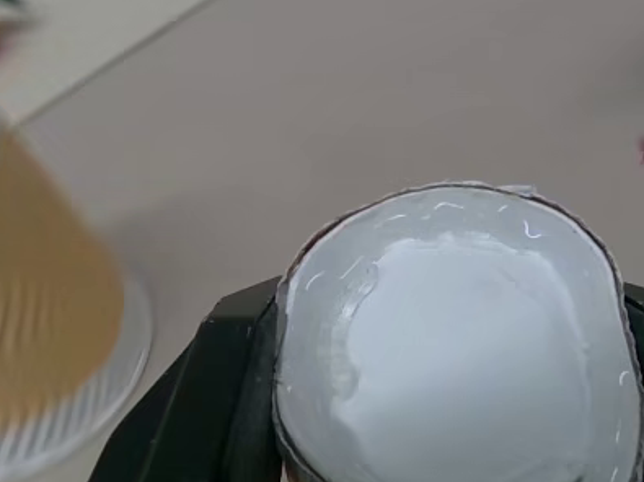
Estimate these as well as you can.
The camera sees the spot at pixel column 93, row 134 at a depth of 25.6 cm.
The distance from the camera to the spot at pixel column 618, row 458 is 6.6 cm.
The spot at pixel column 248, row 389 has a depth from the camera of 7.1 cm.
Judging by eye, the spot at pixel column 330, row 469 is 7.1 cm from the camera.
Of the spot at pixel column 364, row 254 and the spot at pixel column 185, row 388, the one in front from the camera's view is the spot at pixel column 185, row 388.
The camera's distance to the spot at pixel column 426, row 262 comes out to 8.9 cm.
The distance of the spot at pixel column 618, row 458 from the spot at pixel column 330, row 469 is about 3.2 cm.
